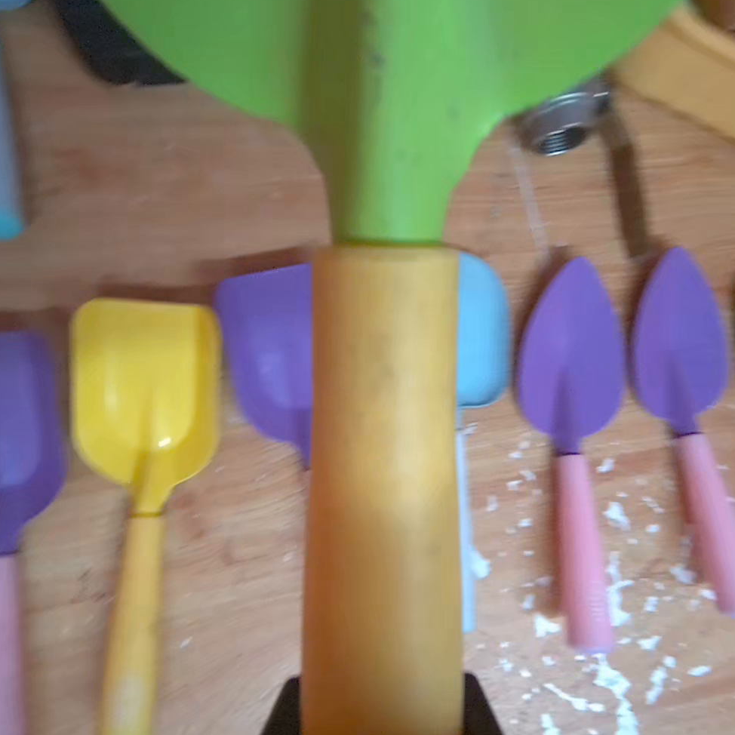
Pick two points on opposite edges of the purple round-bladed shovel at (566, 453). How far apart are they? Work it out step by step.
Real size ~ 18.8 cm
Opposite edges: (561, 597), (575, 259)
Apparent size = sqrt((575 - 561)**2 + (597 - 259)**2) = 338 px
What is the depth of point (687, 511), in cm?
33.2
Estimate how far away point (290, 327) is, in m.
0.272
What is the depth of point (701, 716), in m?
0.325
